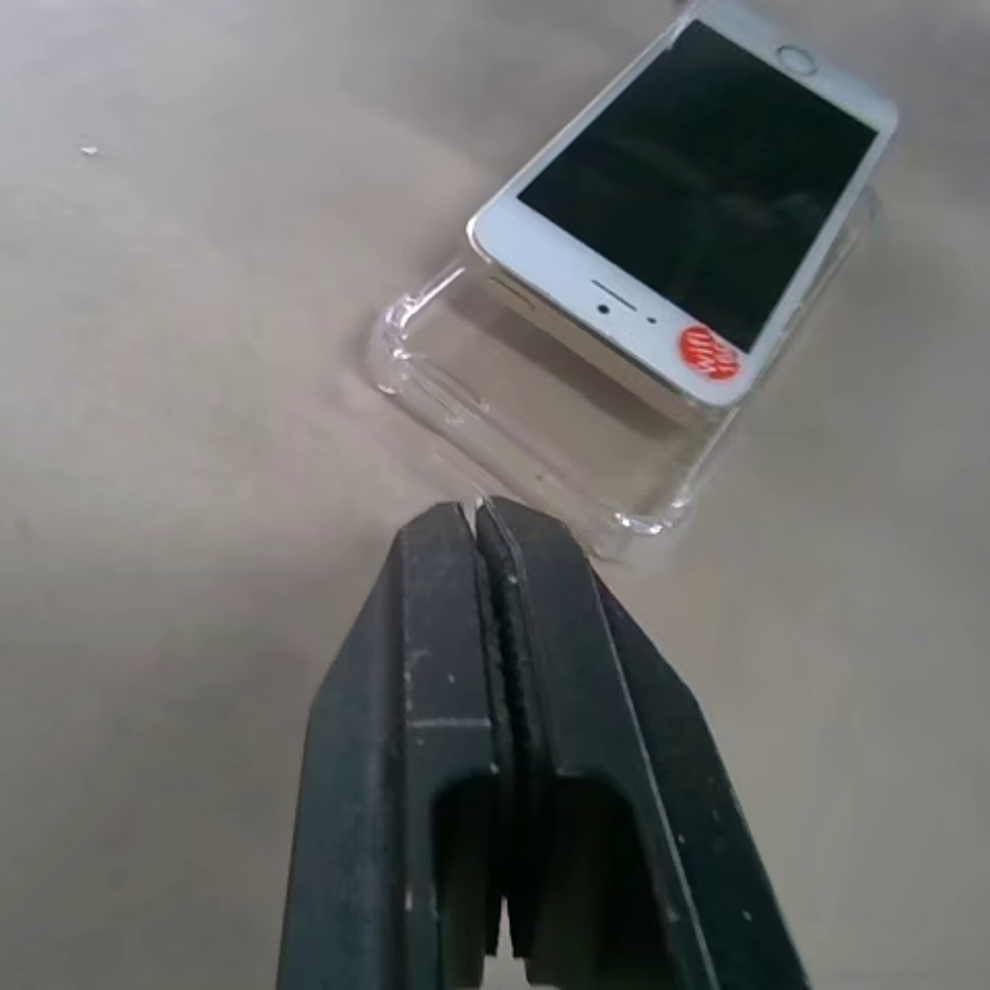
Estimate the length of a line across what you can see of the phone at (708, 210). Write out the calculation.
Real size ≈ 5.4 cm
Edges: (573, 120), (813, 280)
Apparent size = √((813 − 573)² + (280 − 120)²) = 288 px
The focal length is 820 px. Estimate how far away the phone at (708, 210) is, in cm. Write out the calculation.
Distance = focal length × real size ÷ apparent size = 820 × 5.4 ÷ 288 = 15.4 cm
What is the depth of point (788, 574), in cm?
13.1
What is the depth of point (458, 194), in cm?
15.4
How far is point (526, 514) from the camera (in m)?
0.084
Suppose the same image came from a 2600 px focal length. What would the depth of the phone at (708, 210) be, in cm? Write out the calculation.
Distance = focal length × real size ÷ apparent size = 2600 × 5.4 ÷ 288 = 48.8 cm
